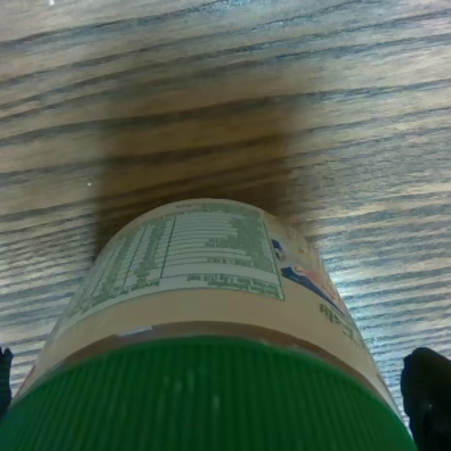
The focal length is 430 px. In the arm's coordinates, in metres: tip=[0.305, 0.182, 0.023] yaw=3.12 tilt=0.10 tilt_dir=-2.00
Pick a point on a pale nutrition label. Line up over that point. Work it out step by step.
Pale nutrition label: at (199, 247)
Spot straight below the gripper: (213, 295)
Offset right in the picture ≈ -0.004 m
Offset up in the picture ≈ 0.030 m
Picture right, in the arm's axes = (cos(yaw), sin(yaw)) = (cos(3.12), sin(3.12)) = (-1.000, 0.022)
Picture up, in the arm's axes = (-sin(yaw), cos(yaw)) = (-0.022, -1.000)
Move = offset right × picture right + offset up × picture up = -0.004 × (-1.000, 0.022) + 0.030 × (-0.022, -1.000) = (0.003, -0.030) m
New position = tip + move = (0.305, 0.182) + (0.003, -0.030) = (0.308, 0.152) m
Distance to move = √(0.003² + (-0.030)²) = 0.030 m
Lined up to begin with (within 0.02 m)? 0.030 ≥ 0.02, so no
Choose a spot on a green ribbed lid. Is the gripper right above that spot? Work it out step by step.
Green ribbed lid: at (190, 393)
Spot straight below the gripper: (213, 295)
Offset right in the picture ≈ -0.005 m
Offset up in the picture ≈ 0.027 m (measured in the arm's xy plane; from this camera angle, the point appears below the landing spot)
Picture right, in the arm's axes = (cos(yaw), sin(yaw)) = (cos(3.12), sin(3.12)) = (-1.000, 0.022)
Picture up, in the arm's axes = (-sin(yaw), cos(yaw)) = (-0.022, -1.000)
Move = offset right × picture right + offset up × picture up = -0.005 × (-1.000, 0.022) + 0.027 × (-0.022, -1.000) = (0.004, -0.027) m
New position = tip + move = (0.305, 0.182) + (0.004, -0.027) = (0.309, 0.155) m
Distance to move = √(0.004² + (-0.027)²) = 0.027 m
Lined up (within 0.02 m)? 0.027 ≥ 0.02, so no
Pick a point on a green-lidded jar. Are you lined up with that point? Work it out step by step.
Green-lidded jar: at (204, 353)
Spot straight below the gripper: (213, 295)
Offset right in the picture ≈ -0.003 m
Offset up in the picture ≈ 0.028 m (measured in the arm's xy plane; from this camera angle, the point appears below the landing spot)
Picture right, in the arm's axes = (cos(yaw), sin(yaw)) = (cos(3.12), sin(3.12)) = (-1.000, 0.022)
Picture up, in the arm's axes = (-sin(yaw), cos(yaw)) = (-0.022, -1.000)
Move = offset right × picture right + offset up × picture up = -0.003 × (-1.000, 0.022) + 0.028 × (-0.022, -1.000) = (0.002, -0.028) m
New position = tip + move = (0.305, 0.182) + (0.002, -0.028) = (0.307, 0.154) m
Distance to move = √(0.002² + (-0.028)²) = 0.028 m
Lined up (within 0.02 m)? 0.028 ≥ 0.02, so no
